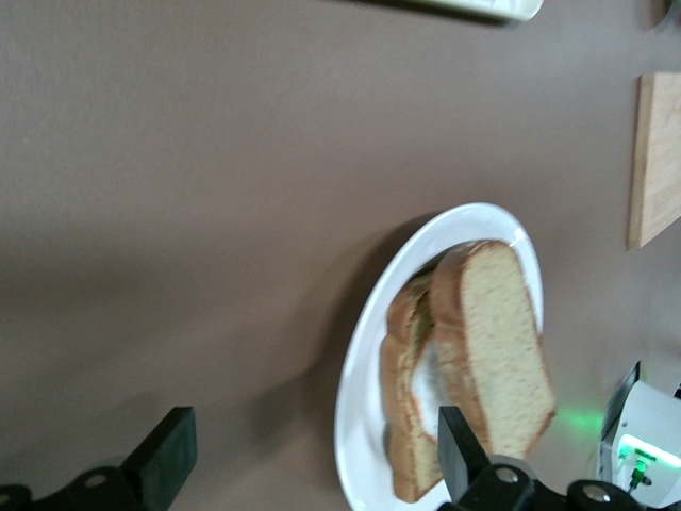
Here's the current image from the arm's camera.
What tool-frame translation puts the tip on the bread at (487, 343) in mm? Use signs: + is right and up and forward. [+93, +8, +73]
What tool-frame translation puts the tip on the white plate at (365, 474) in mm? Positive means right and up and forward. [+23, -70, +71]
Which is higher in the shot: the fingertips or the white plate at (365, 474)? the fingertips
